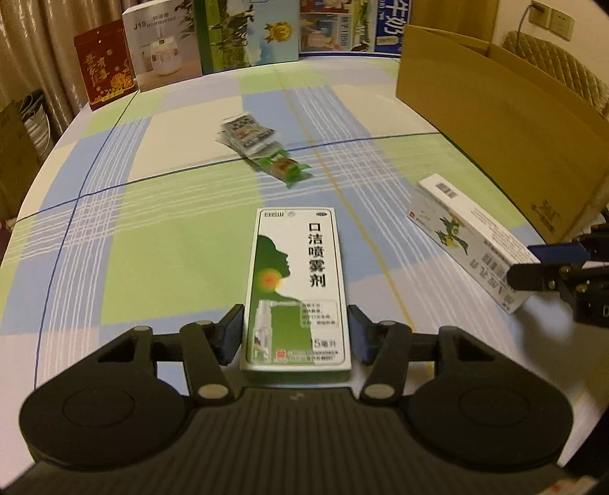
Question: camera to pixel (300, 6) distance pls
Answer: 44.6 cm.

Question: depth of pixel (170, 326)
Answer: 17.7 cm.

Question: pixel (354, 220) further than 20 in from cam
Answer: Nope.

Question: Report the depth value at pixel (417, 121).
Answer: 35.6 cm.

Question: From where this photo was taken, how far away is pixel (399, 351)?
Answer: 8.1 cm.

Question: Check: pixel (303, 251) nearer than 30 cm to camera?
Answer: Yep.

